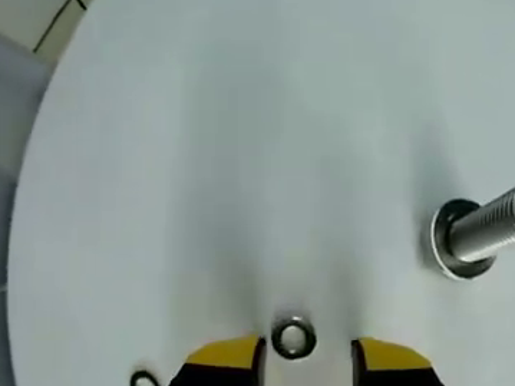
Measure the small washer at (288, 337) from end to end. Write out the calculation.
Physical size ≈ 1.9 cm
Edges: (271, 337), (316, 337)
Size in pixels = 316 - 271 = 45 px
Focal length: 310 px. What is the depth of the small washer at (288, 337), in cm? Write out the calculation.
Depth = focal length · physical size / size in pixels = 310 · 1.9 / 45 = 13.1 cm
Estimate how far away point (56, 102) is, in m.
0.17
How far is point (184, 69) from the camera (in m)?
0.16
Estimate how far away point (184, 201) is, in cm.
13.9
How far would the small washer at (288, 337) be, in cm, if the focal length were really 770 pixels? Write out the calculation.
Depth = focal length · physical size / size in pixels = 770 · 1.9 / 45 = 32.5 cm
